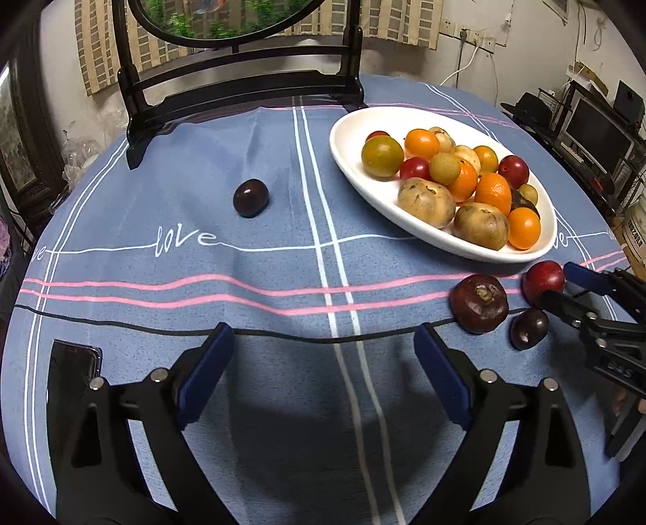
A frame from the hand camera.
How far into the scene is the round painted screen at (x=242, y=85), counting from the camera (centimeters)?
The depth is 29.2 cm.
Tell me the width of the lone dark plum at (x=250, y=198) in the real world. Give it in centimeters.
Maybe 3.1 cm.
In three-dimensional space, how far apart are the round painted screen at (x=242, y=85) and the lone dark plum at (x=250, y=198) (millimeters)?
My estimate is 244 mm.
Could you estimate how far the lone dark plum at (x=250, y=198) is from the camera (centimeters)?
It's roughly 18.4 cm from the lens.
